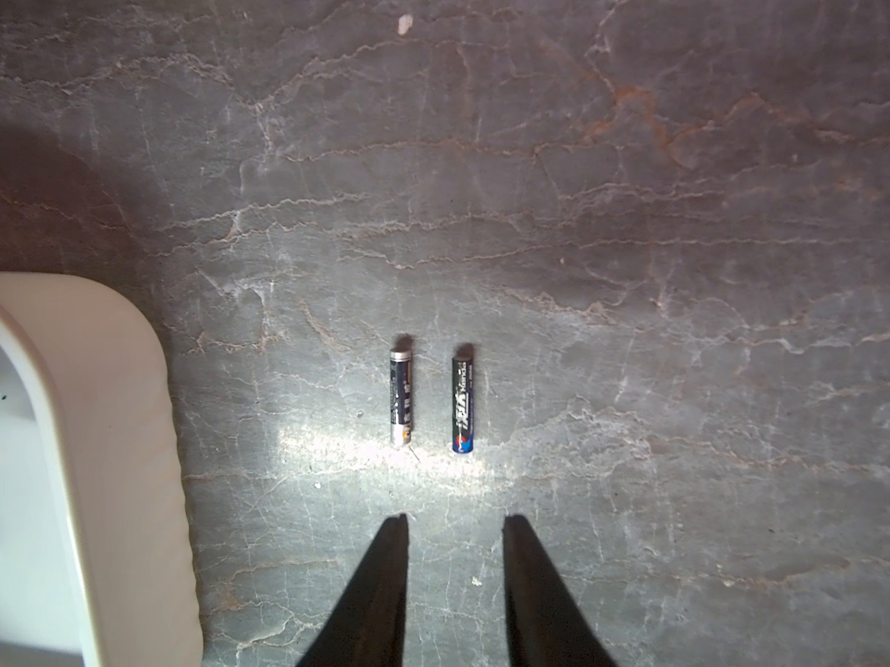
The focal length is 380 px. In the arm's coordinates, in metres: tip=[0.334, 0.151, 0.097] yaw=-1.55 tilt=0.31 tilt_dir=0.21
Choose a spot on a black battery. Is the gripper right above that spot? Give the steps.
Black battery: at (461, 362)
Spot straight below the gripper: (461, 416)
Error right in the image ~ -0.001 m
Error up in the image ~ 0.023 m
Image right, in the arm's axes = (cos(yaw), sin(yaw)) = (cos(-1.55), sin(-1.55)) = (0.021, -1.000)
Image up, in the arm's axes = (-sin(yaw), cos(yaw)) = (1.000, 0.021)
Move = error right * image right + error up * image up = -0.001 * (0.021, -1.000) + 0.023 * (1.000, 0.021) = (0.023, 0.001) m
Goal = tip + move = (0.334, 0.151) + (0.023, 0.001) = (0.357, 0.152) m
Length of the move = sqrt(0.023**2 + 0.001**2) = 0.023 m
Lined up (within 0.02 m)? 0.023 >= 0.02, so no
